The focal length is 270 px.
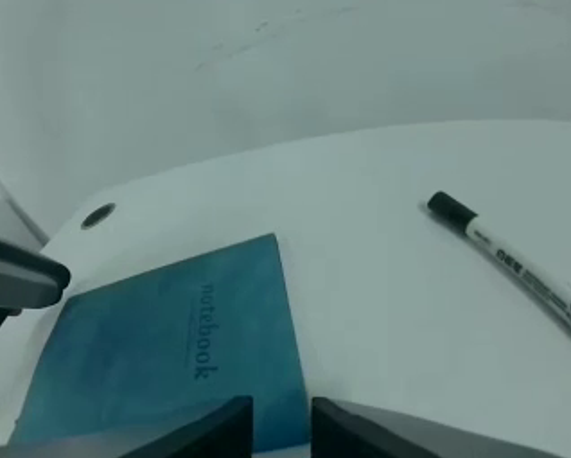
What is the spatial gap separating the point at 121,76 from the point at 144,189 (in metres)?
0.365

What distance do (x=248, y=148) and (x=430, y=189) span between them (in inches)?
18.66

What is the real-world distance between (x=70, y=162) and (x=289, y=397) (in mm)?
948

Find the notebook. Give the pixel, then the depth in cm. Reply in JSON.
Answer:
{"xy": [175, 343], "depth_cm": 14.2}

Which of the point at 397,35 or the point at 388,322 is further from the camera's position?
the point at 397,35

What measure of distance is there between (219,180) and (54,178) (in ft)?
2.688

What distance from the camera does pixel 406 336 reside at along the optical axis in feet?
0.429

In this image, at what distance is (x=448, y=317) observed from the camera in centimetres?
13.3

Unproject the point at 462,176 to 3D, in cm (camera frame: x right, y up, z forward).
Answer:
(16.8, 5.3, 23.5)

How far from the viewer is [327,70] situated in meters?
0.503

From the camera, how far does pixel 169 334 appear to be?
14.7cm

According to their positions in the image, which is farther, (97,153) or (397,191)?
(97,153)

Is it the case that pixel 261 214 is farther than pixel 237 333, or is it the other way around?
pixel 261 214

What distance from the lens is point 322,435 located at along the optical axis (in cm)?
8.2

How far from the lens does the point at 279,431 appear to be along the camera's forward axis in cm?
10.7

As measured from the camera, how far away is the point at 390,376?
0.117 meters

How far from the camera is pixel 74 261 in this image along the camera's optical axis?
298mm

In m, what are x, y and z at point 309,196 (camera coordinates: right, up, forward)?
(0.024, 0.032, 0.266)
